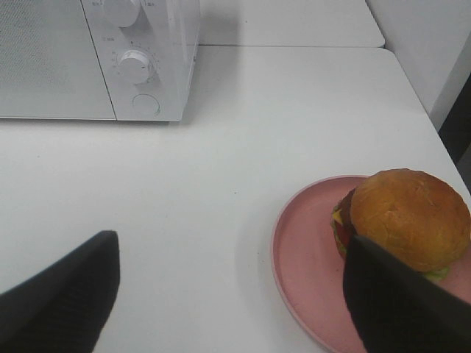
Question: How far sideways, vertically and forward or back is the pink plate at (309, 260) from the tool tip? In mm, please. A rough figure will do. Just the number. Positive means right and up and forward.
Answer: (77, -148, 205)

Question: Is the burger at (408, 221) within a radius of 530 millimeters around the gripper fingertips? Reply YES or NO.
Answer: YES

